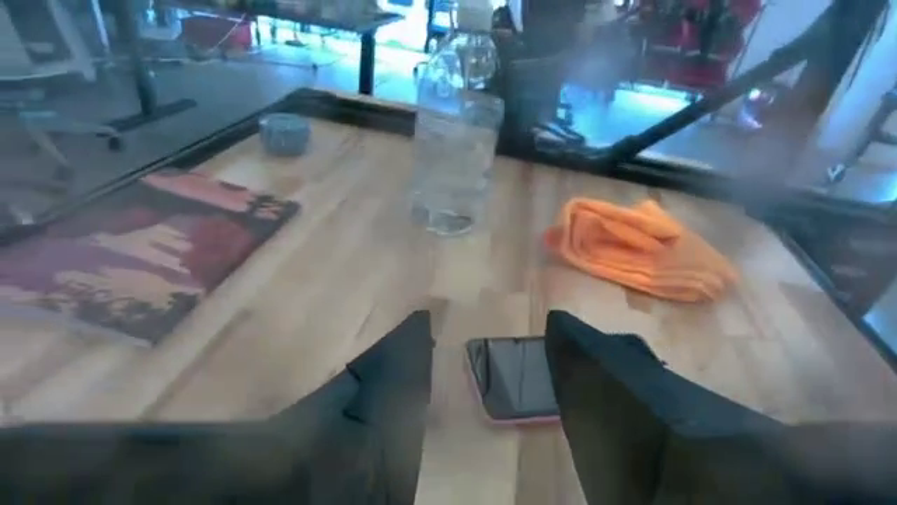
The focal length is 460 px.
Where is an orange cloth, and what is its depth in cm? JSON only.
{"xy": [631, 246], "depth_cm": 46.8}
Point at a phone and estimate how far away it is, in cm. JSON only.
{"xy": [506, 359], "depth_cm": 33.2}
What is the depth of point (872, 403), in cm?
34.0
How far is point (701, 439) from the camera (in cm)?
5.3
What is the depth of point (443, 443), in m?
0.27
